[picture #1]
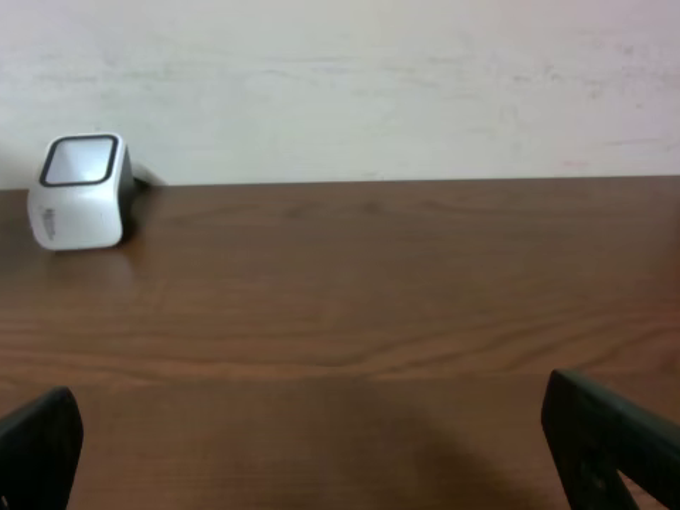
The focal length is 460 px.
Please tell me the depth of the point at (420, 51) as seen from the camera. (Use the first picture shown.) Close to 21.5 inches.
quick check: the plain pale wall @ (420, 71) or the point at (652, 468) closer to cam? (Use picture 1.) the point at (652, 468)
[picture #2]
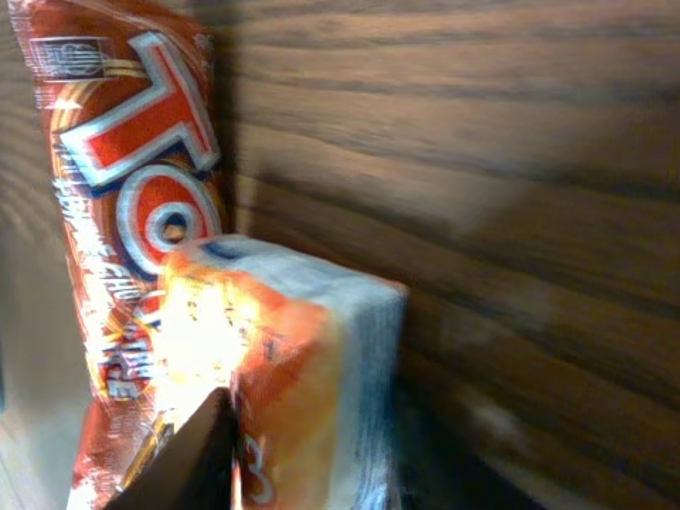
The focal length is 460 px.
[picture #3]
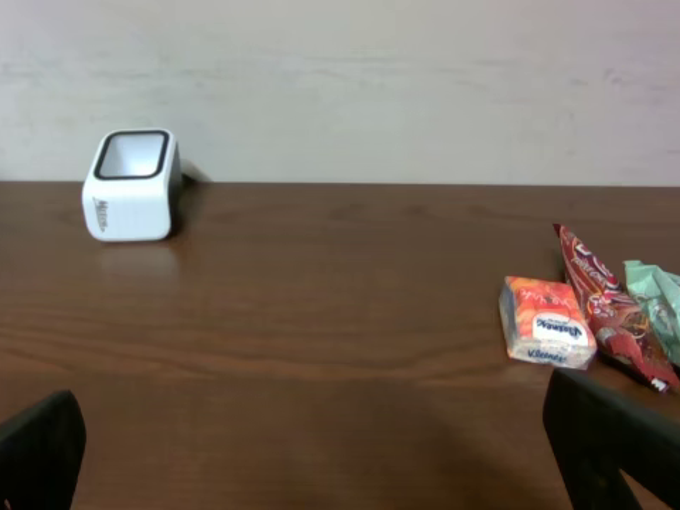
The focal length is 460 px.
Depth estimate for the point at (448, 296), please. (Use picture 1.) Maybe 16.0 inches.
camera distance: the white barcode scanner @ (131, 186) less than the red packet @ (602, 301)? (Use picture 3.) no
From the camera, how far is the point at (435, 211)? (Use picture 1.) 21.6 inches, roughly.
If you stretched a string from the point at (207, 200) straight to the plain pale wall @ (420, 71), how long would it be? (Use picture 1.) Approximately 11.8 inches.
